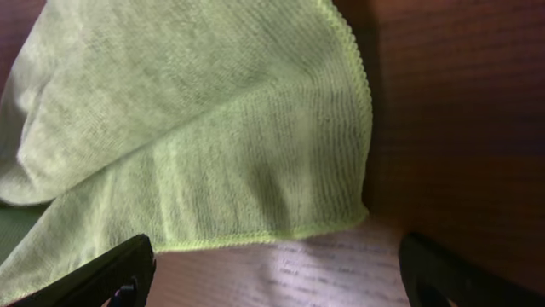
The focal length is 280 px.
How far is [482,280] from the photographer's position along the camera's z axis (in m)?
0.06

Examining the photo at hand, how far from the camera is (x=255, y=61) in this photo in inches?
4.15

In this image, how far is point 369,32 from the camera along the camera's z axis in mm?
105

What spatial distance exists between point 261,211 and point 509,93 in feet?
0.31

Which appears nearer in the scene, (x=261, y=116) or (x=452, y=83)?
(x=452, y=83)

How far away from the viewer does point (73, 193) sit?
0.542 ft

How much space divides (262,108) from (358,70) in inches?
1.54

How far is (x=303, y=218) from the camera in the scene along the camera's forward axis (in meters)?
0.11

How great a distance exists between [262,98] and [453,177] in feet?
0.24

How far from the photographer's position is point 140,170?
0.15 m

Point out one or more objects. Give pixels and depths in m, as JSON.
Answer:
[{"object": "green cloth", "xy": [213, 145], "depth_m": 0.125}]

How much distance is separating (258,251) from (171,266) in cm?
5.8

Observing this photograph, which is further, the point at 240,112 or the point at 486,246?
the point at 240,112

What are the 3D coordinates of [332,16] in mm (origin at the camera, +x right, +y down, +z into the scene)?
(21, -45, 92)

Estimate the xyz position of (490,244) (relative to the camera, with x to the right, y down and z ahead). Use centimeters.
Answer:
(6.9, 2.9, 8.6)

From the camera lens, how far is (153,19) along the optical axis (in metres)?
0.10

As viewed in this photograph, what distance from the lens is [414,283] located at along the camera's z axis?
0.08 m
